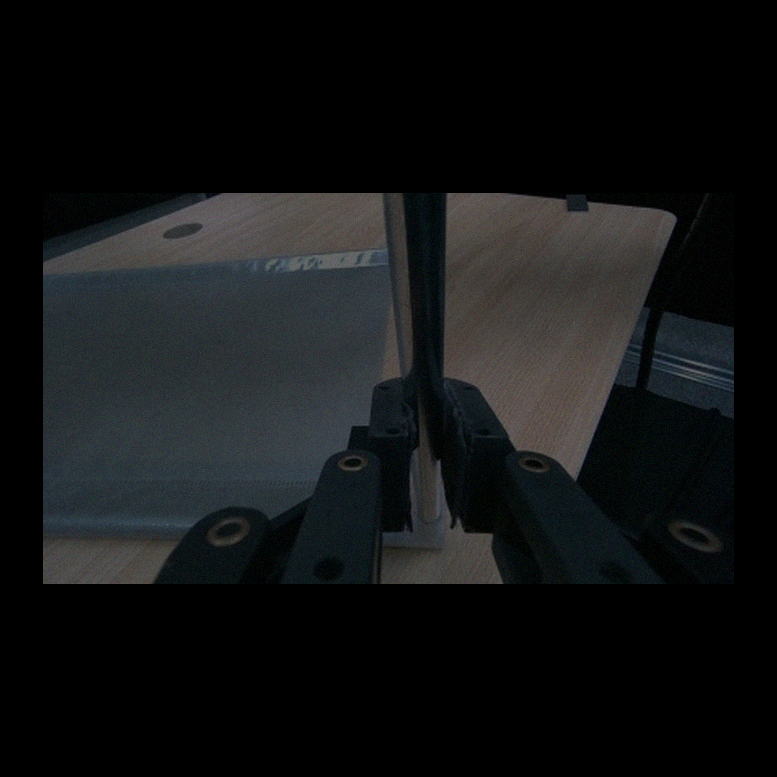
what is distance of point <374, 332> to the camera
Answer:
26.2cm
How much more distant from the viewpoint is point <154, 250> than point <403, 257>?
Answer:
35.3cm
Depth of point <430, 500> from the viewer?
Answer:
10.9cm
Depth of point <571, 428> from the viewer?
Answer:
18.7cm
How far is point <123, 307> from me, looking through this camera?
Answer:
32.8cm
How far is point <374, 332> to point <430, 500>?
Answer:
17.3cm
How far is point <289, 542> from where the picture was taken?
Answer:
6.5cm
